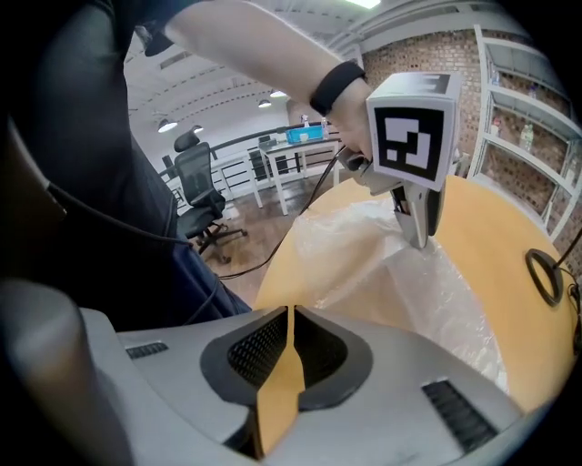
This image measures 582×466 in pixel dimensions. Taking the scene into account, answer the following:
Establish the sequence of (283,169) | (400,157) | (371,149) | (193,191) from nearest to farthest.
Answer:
(400,157)
(371,149)
(193,191)
(283,169)

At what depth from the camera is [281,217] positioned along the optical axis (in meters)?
1.67

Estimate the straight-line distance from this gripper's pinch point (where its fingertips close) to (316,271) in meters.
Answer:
0.07

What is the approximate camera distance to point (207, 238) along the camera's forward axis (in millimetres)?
1285

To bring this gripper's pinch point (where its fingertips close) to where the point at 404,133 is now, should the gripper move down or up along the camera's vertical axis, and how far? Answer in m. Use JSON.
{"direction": "up", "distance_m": 0.125}

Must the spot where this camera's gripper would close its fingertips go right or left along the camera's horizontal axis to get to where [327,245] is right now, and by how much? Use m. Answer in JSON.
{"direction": "right", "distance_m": 0.059}

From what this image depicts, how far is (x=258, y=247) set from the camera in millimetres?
1348

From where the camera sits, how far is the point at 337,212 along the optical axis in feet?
0.84

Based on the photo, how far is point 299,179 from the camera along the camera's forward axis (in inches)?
98.19

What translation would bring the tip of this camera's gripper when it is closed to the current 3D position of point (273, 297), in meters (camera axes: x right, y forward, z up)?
(-0.016, 0.046, -0.021)

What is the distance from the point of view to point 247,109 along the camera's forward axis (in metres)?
1.99

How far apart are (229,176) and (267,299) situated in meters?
2.61

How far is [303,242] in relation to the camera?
0.21 meters

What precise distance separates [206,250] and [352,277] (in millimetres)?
1641

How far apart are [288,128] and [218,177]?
148.2 cm

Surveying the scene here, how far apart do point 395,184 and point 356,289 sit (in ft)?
0.39

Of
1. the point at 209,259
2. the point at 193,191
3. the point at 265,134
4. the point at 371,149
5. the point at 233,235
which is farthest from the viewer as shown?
the point at 265,134

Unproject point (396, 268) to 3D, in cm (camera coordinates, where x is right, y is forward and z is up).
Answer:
(13.3, 14.8, -4.4)

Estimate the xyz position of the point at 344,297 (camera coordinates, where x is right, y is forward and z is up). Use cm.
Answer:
(5.7, 13.8, -7.0)

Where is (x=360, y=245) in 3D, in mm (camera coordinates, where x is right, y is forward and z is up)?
(99, 187, -16)

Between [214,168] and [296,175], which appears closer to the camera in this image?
[214,168]

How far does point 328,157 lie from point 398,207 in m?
2.94

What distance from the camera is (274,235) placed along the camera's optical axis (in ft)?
4.72

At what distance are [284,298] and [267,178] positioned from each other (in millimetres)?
2576

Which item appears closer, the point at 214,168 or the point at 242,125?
the point at 214,168

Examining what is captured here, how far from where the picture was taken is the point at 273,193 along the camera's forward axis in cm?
220.8

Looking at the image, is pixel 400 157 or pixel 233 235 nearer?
pixel 400 157
